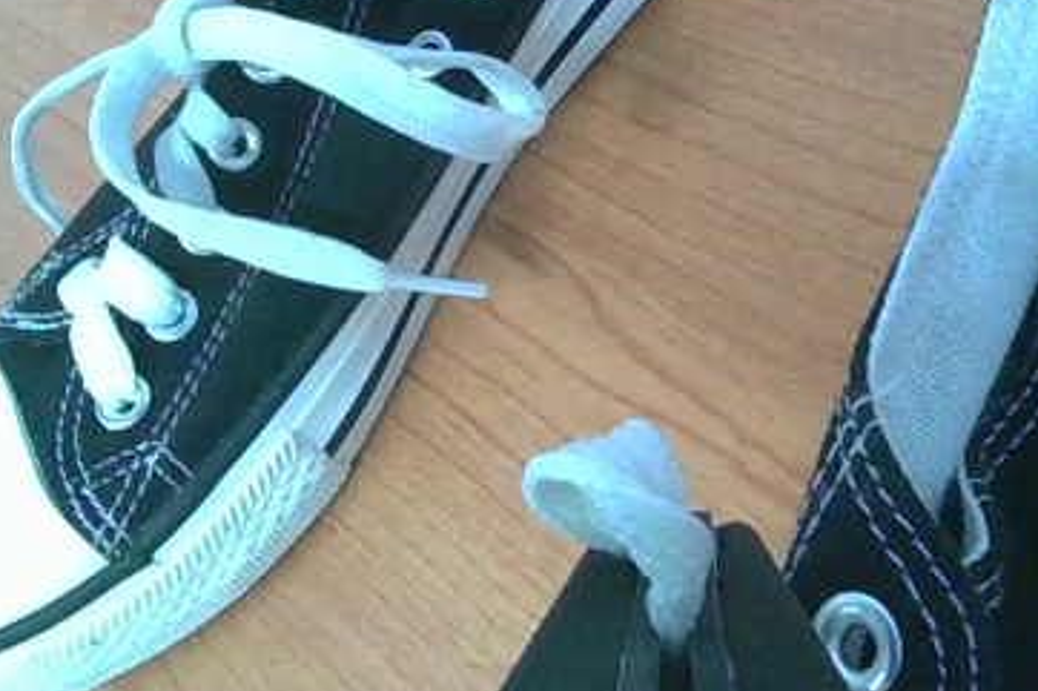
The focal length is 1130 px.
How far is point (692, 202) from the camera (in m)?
0.21
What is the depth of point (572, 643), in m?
0.07
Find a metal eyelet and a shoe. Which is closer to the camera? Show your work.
Metal eyelet: at (853, 623), depth ≈ 10.8 cm
Shoe: at (184, 374), depth ≈ 19.9 cm
Comparison: 10.8 < 19.9
Answer: metal eyelet
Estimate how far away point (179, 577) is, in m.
0.20
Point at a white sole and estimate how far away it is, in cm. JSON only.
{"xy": [279, 485], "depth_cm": 20.3}
